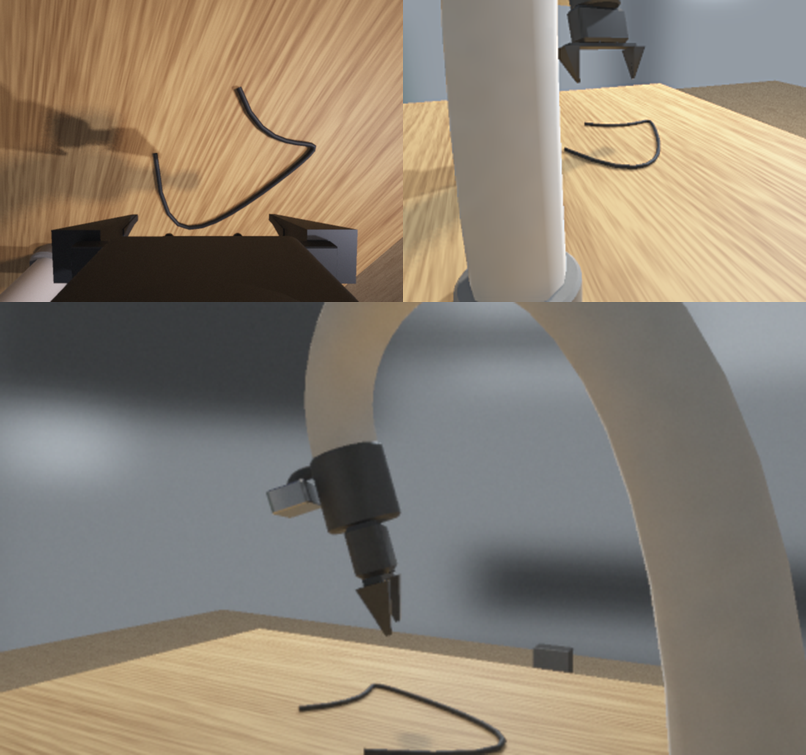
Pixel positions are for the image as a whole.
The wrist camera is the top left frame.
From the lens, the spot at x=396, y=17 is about 0.16 meters away.
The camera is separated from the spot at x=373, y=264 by 1.46 meters.
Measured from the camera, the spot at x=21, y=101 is 0.22 meters away.
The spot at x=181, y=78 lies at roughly 0.19 meters from the camera.
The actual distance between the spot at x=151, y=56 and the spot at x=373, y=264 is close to 2.31 meters.
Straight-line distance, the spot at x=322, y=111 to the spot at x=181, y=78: 0.17 meters.
